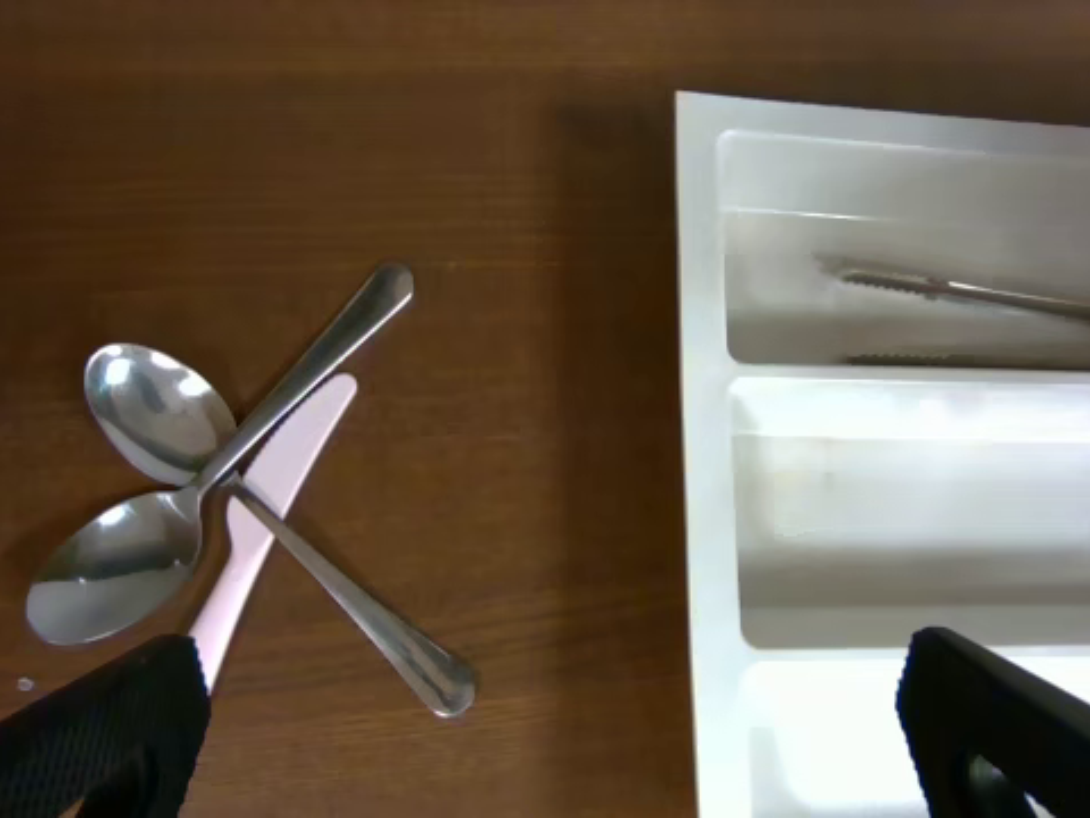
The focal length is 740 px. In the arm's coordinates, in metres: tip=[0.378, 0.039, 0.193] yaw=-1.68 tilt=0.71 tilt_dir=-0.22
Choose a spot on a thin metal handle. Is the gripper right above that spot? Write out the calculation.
Thin metal handle: pixel (432, 671)
Going straight down, the gripper lands at: (507, 622)
Error right in the picture ≈ -0.029 m
Error up in the picture ≈ -0.018 m
Picture right, in the arm's axes = (cos(yaw), sin(yaw)) = (cos(-1.68), sin(-1.68)) = (-0.109, -0.994)
Picture up, in the arm's axes = (-sin(yaw), cos(yaw)) = (0.994, -0.109)
Move = error right × picture right + error up × picture up = -0.029 × (-0.109, -0.994) + (-0.018) × (0.994, -0.109) = (-0.015, 0.031) m
Goal = tip + move = (0.378, 0.039) + (-0.015, 0.031) = (0.363, 0.070) m
Length of the move = √((-0.015)² + 0.031²) = 0.034 m
Lined up (within 0.02 m)? 0.034 ≥ 0.02, so no
